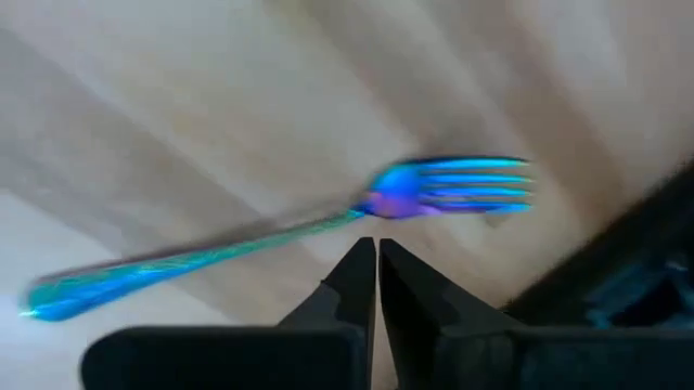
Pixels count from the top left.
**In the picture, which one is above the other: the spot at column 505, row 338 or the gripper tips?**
In the picture, the gripper tips are above the spot at column 505, row 338.

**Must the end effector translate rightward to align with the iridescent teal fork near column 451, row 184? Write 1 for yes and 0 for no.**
1

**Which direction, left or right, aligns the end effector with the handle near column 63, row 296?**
To reach the handle near column 63, row 296, the hand has to go left.

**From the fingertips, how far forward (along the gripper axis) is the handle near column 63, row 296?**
The gripper's remaining advance to be level with the handle near column 63, row 296 is 0.010 m.

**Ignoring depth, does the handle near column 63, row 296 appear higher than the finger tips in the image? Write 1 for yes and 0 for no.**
0.

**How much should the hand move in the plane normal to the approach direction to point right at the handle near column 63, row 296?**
The sideways and vertical offset from the gripper's axis to the handle near column 63, row 296 is 0.114 m left and 0.024 m down.

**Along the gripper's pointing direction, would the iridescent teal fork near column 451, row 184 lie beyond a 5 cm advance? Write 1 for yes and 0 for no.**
0

